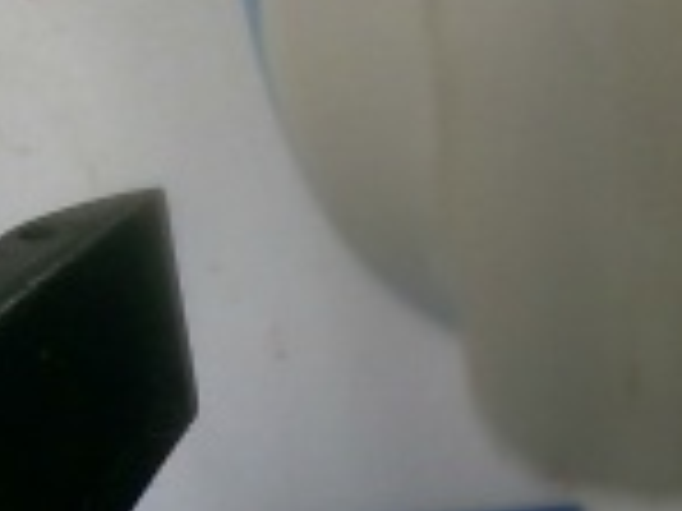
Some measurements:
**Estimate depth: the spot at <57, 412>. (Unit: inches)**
roughly 3.3in

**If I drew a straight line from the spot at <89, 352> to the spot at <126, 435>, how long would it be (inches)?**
roughly 0.4in

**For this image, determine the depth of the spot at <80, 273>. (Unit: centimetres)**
roughly 8.5cm

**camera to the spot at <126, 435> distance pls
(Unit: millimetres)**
roughly 92mm

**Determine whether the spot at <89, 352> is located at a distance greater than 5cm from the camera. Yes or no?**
yes

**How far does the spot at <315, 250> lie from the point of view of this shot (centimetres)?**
roughly 29.6cm

